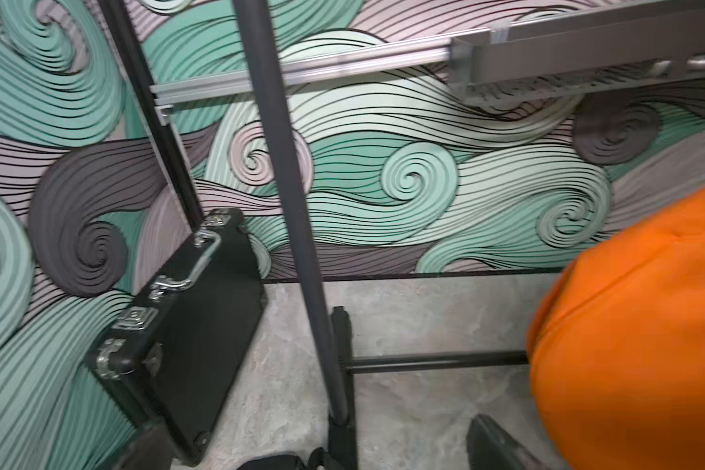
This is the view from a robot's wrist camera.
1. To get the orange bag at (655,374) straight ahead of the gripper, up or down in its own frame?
Down.
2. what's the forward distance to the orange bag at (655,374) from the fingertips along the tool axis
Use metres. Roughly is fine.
0.12 m.
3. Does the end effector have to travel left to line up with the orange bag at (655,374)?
No.
